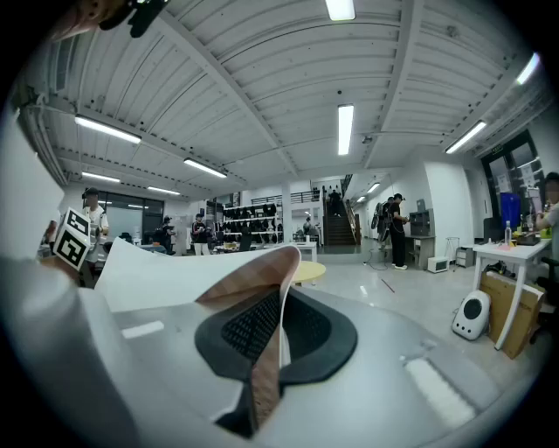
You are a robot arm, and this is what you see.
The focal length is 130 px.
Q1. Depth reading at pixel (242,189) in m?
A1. 4.62 m

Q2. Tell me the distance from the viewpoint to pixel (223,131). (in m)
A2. 2.01 m

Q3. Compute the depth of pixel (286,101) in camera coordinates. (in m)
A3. 1.50 m

